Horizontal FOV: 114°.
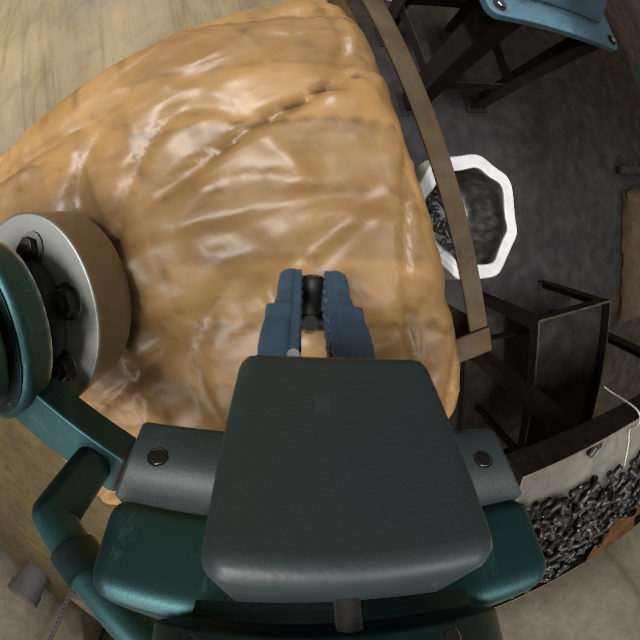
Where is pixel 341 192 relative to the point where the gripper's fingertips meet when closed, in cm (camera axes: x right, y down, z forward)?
(1.9, -6.8, 3.8)

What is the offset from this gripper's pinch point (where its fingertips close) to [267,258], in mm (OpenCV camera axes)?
(-31, -23, 44)

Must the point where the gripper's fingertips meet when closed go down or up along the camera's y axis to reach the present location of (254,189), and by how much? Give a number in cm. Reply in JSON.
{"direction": "up", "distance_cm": 6.8}

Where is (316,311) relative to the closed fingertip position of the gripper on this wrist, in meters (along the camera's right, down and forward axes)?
(0.002, 0.014, -0.004)

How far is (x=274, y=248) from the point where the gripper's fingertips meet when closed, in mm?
58

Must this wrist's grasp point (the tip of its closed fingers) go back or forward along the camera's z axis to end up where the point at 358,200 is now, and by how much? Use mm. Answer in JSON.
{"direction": "forward", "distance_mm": 41}

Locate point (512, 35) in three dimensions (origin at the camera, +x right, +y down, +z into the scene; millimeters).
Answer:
(515, -760, 505)

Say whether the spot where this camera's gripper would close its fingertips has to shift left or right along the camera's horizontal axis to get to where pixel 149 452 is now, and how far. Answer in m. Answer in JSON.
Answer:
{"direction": "left", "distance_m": 0.030}

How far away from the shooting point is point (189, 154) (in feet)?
0.621

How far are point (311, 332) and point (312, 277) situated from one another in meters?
0.030

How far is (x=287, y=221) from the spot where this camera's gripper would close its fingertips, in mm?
63

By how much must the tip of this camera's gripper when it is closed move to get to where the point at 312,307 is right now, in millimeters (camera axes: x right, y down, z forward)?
(0, 12, -5)

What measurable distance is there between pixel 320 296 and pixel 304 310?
11mm

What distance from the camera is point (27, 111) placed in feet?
0.636

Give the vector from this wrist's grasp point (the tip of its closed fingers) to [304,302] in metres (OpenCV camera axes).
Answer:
(-0.004, 0.010, -0.005)

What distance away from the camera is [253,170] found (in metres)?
0.195

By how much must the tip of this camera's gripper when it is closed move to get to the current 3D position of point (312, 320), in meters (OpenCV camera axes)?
(0.000, 0.019, -0.004)

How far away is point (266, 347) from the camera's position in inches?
4.10

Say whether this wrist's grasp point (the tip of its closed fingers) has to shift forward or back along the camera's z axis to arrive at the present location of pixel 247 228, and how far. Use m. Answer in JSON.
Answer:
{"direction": "forward", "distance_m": 0.040}
